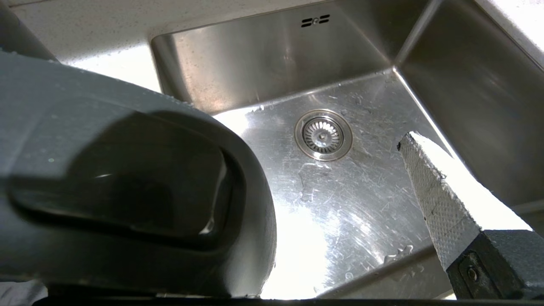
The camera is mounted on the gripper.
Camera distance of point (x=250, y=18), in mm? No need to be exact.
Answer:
407 millimetres from the camera.
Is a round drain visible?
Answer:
yes
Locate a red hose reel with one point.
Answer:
This photo doesn't show any red hose reel.
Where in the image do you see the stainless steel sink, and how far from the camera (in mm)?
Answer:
(x=340, y=51), 539 millimetres
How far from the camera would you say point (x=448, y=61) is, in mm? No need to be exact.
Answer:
It's 507 millimetres away.
